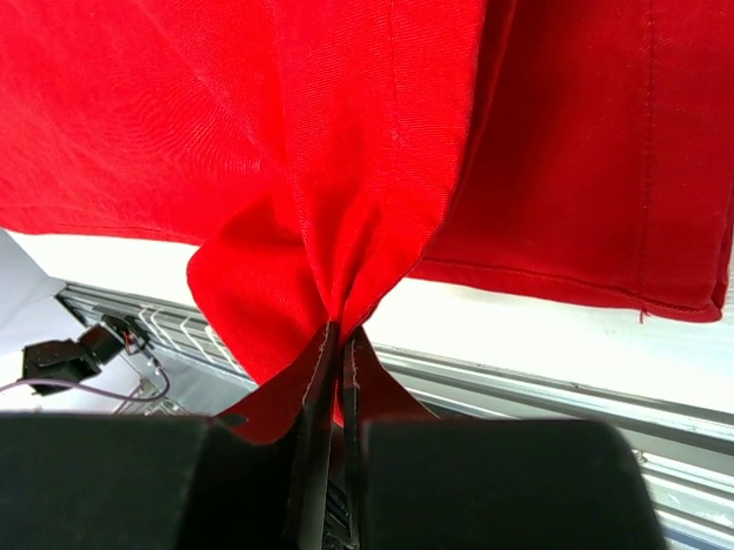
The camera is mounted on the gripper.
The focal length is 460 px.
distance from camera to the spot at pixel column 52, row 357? Approximately 0.711 meters.
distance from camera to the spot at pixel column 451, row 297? Approximately 0.208 meters.
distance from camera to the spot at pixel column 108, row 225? Approximately 0.390 meters.
